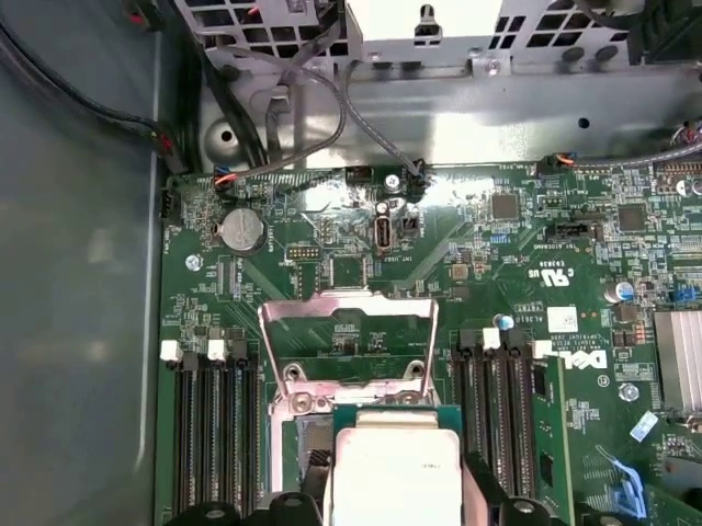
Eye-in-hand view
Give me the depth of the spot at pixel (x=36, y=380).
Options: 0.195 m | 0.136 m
0.136 m

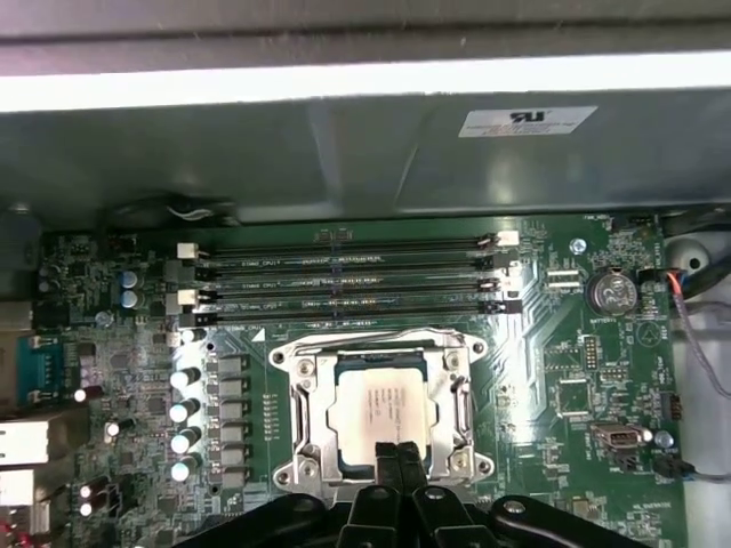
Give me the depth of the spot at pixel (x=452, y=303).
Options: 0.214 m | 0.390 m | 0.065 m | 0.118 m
0.214 m

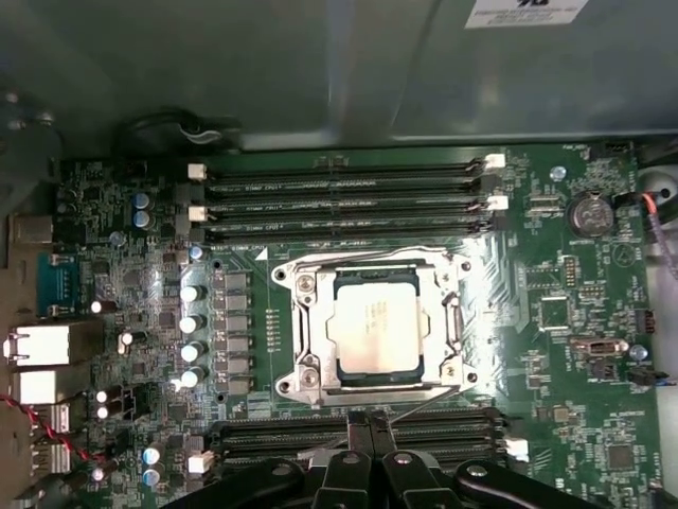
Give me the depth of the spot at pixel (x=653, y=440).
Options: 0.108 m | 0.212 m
0.212 m

